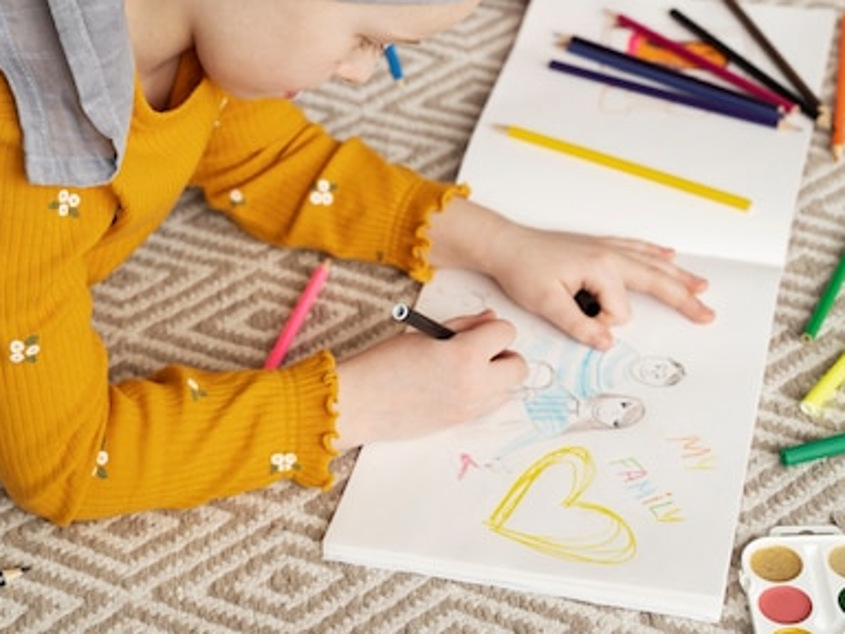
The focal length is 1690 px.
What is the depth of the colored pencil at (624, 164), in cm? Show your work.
Edge pixels: (495, 126), (750, 206)
Actual span across the line of sight ≈ 19.2 cm
Apparent span = √((750 − 495)² + (206 − 126)²) = 267 px
Distance = focal length × actual span ÷ apparent span = 1690 × 19.2 ÷ 267 = 121.5 cm
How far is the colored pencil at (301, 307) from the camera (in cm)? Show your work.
Edge pixels: (328, 260), (270, 368)
Actual span across the line of sight ≈ 8.2 cm
Apparent span = √((328 − 270)² + (368 − 260)²) = 123 px
Distance = focal length × actual span ÷ apparent span = 1690 × 8.2 ÷ 123 = 112.7 cm
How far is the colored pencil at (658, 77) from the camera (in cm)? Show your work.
Edge pixels: (567, 40), (775, 111)
Actual span across the line of sight ≈ 16.8 cm
Apparent span = √((775 − 567)² + (111 − 40)²) = 220 px
Distance = focal length × actual span ÷ apparent span = 1690 × 16.8 ÷ 220 = 129.1 cm
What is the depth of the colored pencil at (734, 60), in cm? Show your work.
Edge pixels: (669, 10), (816, 117)
Actual span across the line of sight ≈ 14.1 cm
Apparent span = √((816 − 669)² + (117 − 10)²) = 182 px
Distance = focal length × actual span ÷ apparent span = 1690 × 14.1 ÷ 182 = 130.9 cm
